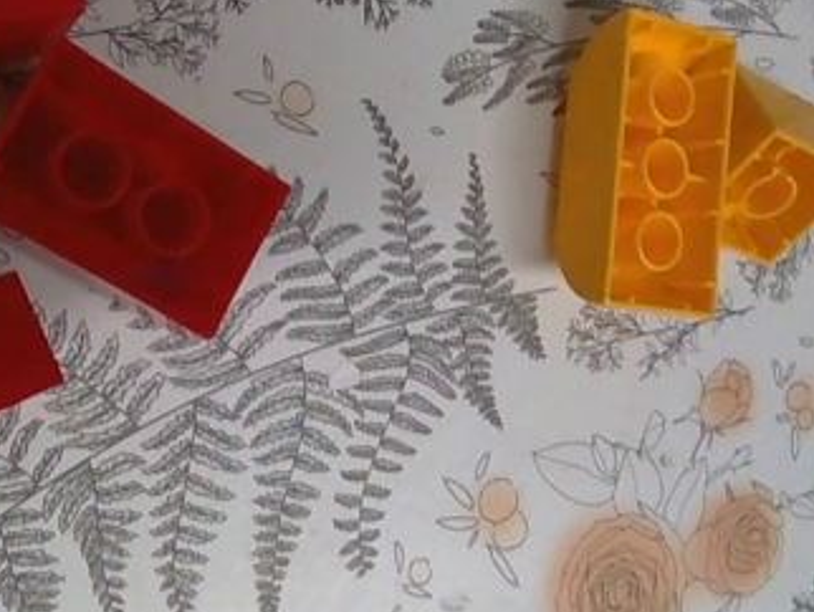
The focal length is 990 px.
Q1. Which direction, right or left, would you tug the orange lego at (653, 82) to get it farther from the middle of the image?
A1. right

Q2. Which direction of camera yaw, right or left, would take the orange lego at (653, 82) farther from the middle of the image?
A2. left

